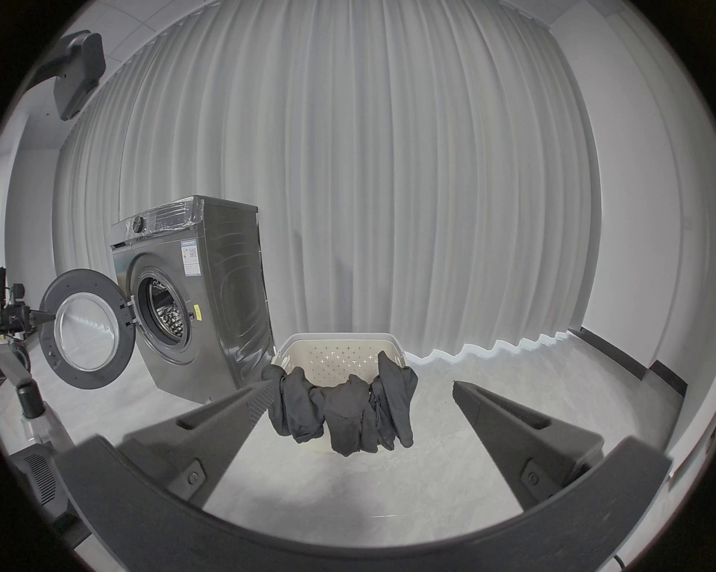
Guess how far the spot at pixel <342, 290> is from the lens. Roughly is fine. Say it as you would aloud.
Ninety-seven centimetres
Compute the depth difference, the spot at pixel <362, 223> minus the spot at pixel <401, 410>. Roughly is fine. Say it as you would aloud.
Forty-four centimetres
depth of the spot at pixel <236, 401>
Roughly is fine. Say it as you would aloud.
Seven centimetres
